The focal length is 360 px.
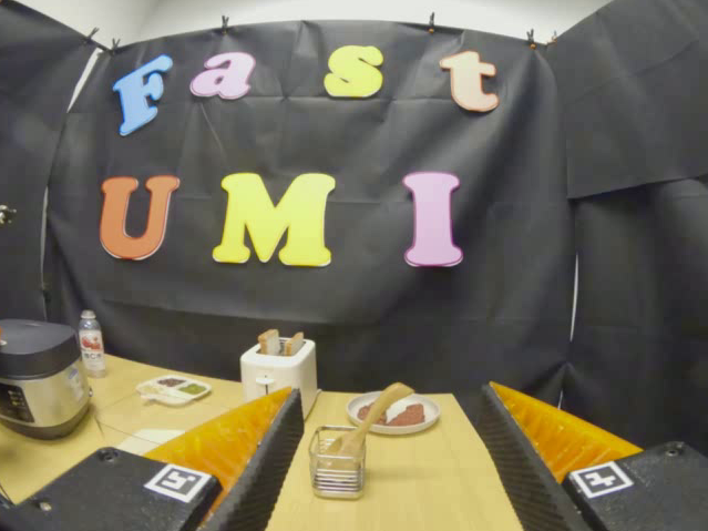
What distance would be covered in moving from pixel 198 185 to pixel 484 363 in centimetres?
105.9

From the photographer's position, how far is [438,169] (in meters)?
1.027

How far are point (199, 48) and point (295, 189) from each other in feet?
2.743

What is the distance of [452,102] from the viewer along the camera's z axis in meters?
1.052

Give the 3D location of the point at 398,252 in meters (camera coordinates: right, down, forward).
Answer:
(0.125, -0.042, 0.999)

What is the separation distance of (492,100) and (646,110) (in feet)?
1.787

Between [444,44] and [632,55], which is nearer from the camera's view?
[632,55]

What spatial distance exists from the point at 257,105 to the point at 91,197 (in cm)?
69.6

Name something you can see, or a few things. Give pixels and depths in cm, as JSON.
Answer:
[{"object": "chopstick holder", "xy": [337, 462], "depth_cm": 40.8}]

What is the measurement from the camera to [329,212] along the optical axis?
1.027 meters

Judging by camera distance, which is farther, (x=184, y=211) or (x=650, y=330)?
(x=184, y=211)

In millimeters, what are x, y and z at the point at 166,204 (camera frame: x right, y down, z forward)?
(-592, -210, 1001)

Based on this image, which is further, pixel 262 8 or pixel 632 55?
pixel 262 8

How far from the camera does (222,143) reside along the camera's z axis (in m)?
1.032

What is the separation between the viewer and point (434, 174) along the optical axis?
3.335 feet

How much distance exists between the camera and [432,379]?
3.186 ft

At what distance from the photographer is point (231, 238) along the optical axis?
3.286 feet

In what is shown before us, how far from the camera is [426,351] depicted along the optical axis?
3.211ft
